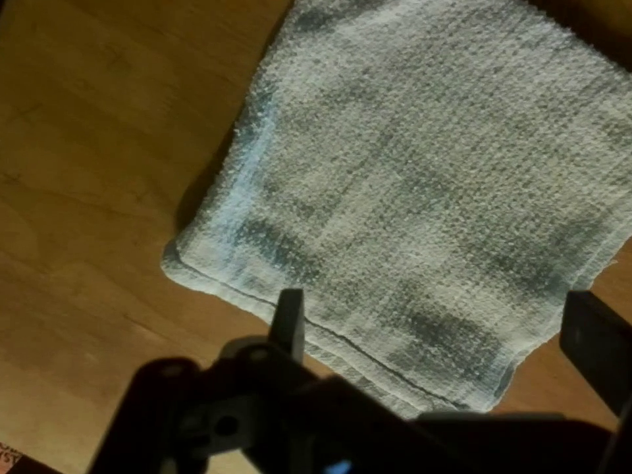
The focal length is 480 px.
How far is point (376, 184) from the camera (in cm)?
24.3
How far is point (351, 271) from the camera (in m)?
0.261
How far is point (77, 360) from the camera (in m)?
0.316
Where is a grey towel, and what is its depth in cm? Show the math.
Pixel: (457, 157)
Endpoints: (253, 84), (590, 283)
Apparent span = sqrt((590 - 253)^2 + (283 - 84)^2) = 391 px
Actual span ≈ 19.4 cm
Distance = focal length * actual span / apparent span = 480 * 19.4 / 391 = 23.8 cm
